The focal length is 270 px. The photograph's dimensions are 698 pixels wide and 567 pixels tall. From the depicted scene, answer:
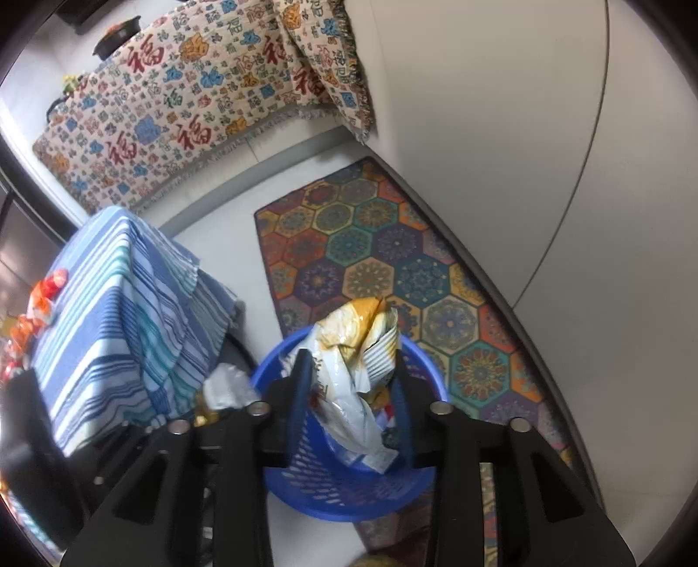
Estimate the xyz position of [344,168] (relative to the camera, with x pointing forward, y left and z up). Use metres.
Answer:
(0.924, 0.005, 0.443)

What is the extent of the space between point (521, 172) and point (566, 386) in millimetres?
353

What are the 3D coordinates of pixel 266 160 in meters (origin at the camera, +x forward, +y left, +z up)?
(0.924, 0.307, 0.493)

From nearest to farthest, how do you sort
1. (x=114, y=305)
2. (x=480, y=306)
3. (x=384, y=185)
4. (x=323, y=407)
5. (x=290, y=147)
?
(x=323, y=407)
(x=114, y=305)
(x=480, y=306)
(x=384, y=185)
(x=290, y=147)

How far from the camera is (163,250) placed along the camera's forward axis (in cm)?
37.7

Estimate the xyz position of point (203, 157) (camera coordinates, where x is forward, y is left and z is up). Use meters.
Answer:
(0.784, 0.509, 0.469)

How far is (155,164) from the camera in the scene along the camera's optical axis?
70.3 centimetres

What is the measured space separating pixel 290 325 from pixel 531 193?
579 millimetres

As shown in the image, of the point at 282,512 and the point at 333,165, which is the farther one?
the point at 333,165

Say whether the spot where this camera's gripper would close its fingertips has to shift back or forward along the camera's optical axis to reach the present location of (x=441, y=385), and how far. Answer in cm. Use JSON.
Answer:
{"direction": "forward", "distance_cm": 13.6}

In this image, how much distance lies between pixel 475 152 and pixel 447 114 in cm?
7.8

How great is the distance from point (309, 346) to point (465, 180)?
1.357ft

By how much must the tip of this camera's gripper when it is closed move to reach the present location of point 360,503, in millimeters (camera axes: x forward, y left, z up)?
(118, -17, -220)

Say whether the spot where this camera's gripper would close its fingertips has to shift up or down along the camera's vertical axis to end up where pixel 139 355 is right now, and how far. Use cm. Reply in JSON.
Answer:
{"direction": "down", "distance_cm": 4.1}

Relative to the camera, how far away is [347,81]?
0.520m

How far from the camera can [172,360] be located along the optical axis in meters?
0.290

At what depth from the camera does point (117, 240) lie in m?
0.232

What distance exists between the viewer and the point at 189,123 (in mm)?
656

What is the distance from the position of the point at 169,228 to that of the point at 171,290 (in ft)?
2.624

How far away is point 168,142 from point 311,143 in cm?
54.6

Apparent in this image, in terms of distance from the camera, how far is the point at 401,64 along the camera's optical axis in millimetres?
345

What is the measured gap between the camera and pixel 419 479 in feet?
0.750

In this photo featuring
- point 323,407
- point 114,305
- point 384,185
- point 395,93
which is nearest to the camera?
point 323,407

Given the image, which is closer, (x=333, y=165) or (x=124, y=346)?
(x=124, y=346)

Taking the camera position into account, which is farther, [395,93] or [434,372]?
[395,93]

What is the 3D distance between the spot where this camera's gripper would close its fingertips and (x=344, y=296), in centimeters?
53.2

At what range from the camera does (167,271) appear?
364mm
